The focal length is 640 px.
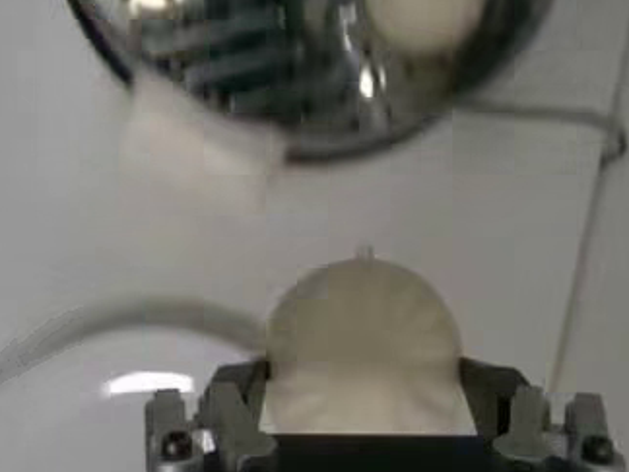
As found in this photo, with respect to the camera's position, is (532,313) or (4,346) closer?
(4,346)

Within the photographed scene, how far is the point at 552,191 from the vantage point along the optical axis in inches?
23.15

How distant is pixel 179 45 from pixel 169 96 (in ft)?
0.243

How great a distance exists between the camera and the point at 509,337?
57.1 centimetres

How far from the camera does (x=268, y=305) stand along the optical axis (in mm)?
529

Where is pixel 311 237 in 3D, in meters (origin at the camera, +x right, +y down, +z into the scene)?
(-0.002, 0.002, 0.540)

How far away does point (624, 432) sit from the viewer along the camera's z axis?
1.603ft

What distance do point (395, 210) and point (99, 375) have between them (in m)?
0.274

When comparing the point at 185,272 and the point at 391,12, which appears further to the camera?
the point at 185,272

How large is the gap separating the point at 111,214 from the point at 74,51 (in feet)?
0.442

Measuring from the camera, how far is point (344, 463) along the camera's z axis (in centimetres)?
15.3

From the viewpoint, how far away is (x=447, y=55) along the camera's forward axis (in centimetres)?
39.8

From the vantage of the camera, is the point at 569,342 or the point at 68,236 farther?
the point at 569,342

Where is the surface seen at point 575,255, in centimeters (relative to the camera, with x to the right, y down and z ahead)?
(24.6, 1.8, 58.9)

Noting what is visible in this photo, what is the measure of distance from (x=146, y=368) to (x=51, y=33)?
0.902 feet

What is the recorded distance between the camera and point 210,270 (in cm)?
52.2

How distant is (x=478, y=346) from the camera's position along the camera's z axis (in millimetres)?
564
